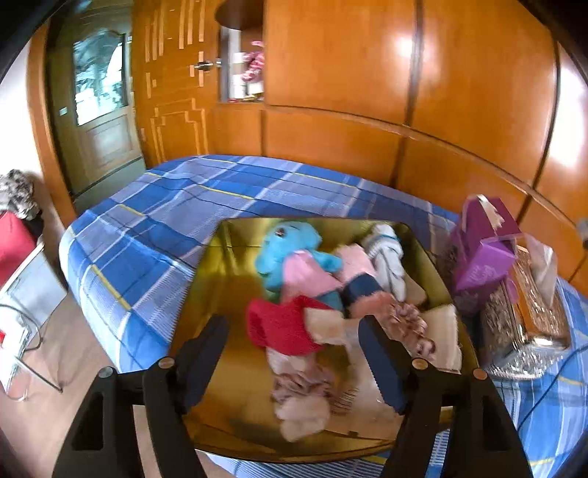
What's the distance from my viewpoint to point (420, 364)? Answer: 69 millimetres.
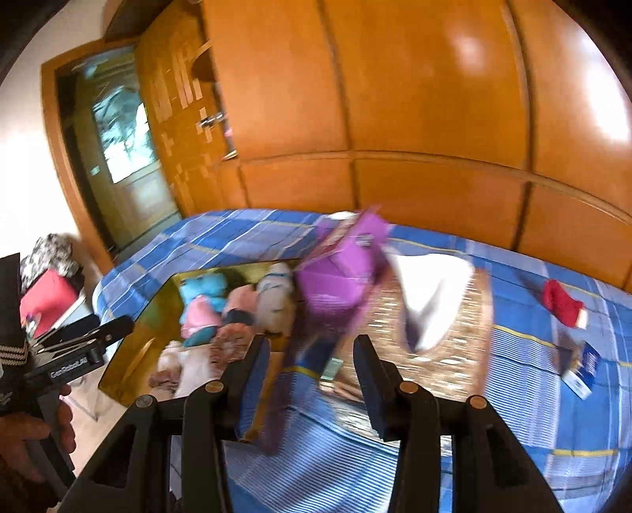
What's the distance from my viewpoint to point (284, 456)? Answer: 187 millimetres.
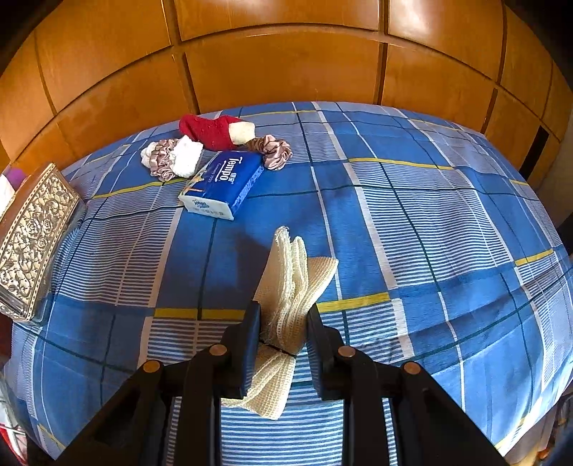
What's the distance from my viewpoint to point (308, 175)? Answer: 214 millimetres.
